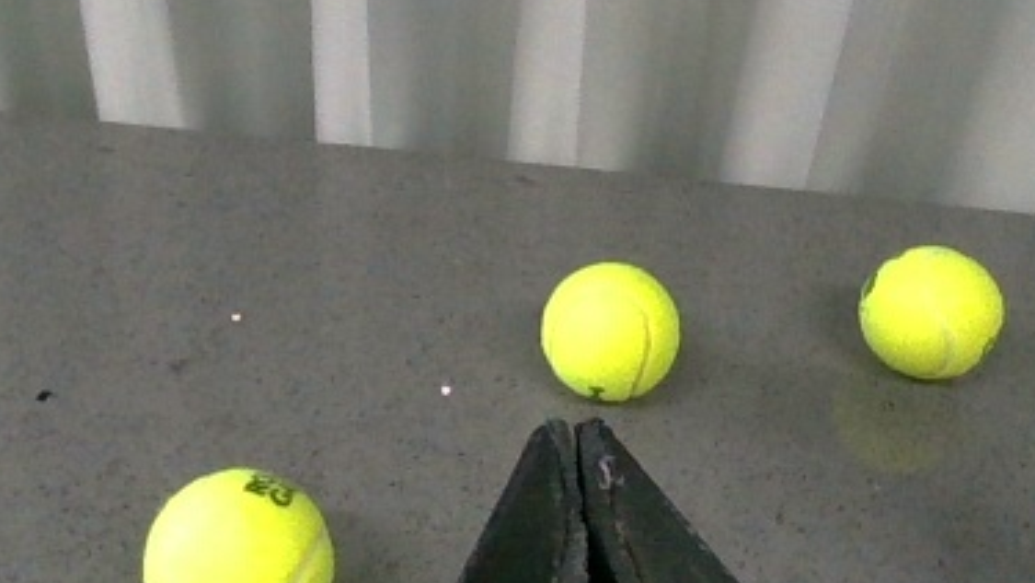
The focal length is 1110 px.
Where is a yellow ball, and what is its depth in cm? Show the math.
Pixel: (238, 559)
Edge pixels: (144, 563), (332, 563)
Apparent size = 332 − 144 = 188 px
Real size ≈ 6.4 cm
Distance from the camera = focal length × real size ÷ apparent size = 1110 × 6.4 ÷ 188 = 37.8 cm
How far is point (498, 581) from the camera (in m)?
0.08
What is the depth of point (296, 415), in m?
0.52
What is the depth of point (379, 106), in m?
0.73
